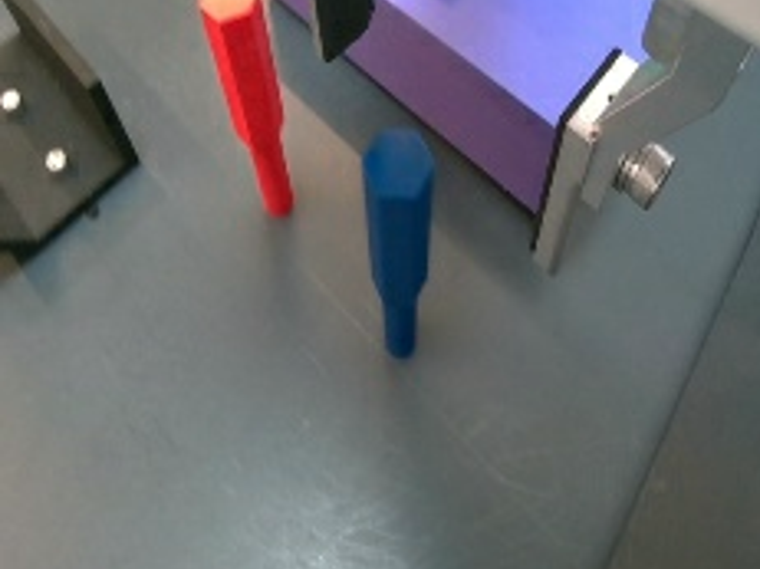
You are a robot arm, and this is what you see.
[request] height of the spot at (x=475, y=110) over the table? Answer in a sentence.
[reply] Its height is 3.5cm.
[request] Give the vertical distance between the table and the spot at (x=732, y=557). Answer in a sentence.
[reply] It's 3.8cm up.
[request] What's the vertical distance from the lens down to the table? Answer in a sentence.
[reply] The camera is at 22.4cm.
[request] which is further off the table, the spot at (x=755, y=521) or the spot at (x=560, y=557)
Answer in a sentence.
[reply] The spot at (x=755, y=521) is higher.
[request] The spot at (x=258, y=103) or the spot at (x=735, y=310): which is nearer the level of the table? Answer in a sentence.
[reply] The spot at (x=735, y=310) is lower.
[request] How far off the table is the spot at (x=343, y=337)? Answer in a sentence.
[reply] Its height is 0.0cm.
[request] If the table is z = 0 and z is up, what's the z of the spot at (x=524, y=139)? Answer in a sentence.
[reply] It's 3.9cm up.
